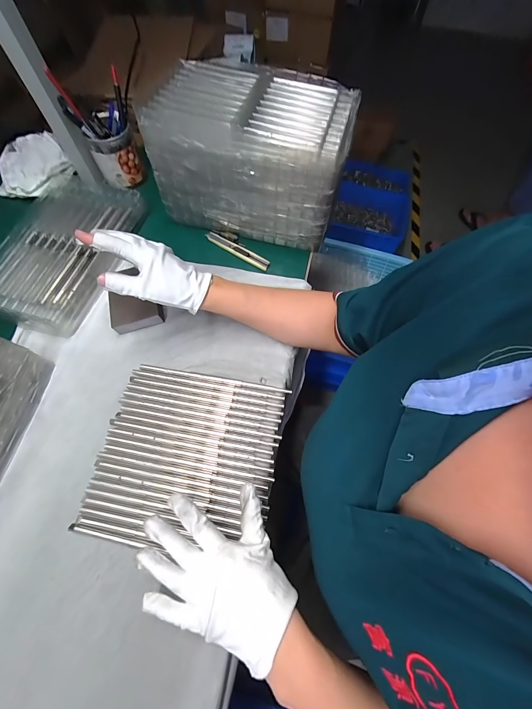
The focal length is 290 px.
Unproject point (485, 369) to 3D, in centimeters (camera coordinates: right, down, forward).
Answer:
(13.1, 0.9, 17.0)

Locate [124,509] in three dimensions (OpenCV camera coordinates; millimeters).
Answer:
(-164, 179, 331)

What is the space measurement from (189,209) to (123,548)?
19.08 inches

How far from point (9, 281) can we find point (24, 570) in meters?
0.390

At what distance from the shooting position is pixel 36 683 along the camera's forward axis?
0.901ft

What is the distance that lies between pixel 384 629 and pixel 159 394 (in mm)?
323

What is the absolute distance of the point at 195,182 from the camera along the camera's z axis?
428mm

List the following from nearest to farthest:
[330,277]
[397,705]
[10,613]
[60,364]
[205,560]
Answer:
[397,705] → [205,560] → [10,613] → [60,364] → [330,277]

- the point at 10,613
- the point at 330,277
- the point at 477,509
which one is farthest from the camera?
the point at 330,277

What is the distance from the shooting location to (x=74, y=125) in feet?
1.477

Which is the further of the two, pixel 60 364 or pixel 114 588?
pixel 60 364

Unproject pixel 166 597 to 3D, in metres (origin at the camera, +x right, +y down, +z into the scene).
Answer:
(-0.095, 0.232, 0.272)

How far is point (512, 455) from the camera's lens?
6.13 inches

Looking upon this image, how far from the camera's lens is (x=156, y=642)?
11.15 inches

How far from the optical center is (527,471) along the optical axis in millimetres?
148

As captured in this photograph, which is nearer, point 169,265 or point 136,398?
point 169,265

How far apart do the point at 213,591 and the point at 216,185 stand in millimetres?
495

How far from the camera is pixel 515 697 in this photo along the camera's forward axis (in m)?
0.135

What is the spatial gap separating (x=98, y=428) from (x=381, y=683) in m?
0.365

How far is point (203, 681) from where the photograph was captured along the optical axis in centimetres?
27.2

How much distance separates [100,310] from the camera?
434 millimetres

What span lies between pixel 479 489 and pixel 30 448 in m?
0.466

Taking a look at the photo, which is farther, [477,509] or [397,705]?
[397,705]
